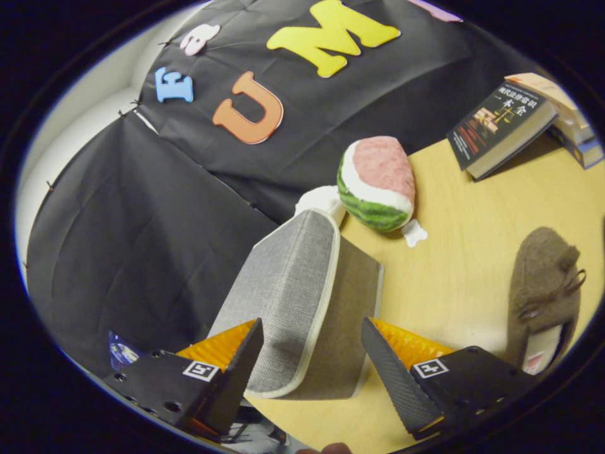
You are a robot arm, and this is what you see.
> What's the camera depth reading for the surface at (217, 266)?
96.2cm
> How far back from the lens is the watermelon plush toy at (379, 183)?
31.3cm
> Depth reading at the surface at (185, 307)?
85.5cm
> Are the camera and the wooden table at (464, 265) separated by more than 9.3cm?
Yes
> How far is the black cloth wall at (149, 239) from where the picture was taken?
83.0cm
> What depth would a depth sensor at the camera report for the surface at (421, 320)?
20.1cm
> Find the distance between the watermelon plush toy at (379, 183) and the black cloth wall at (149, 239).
107.7cm
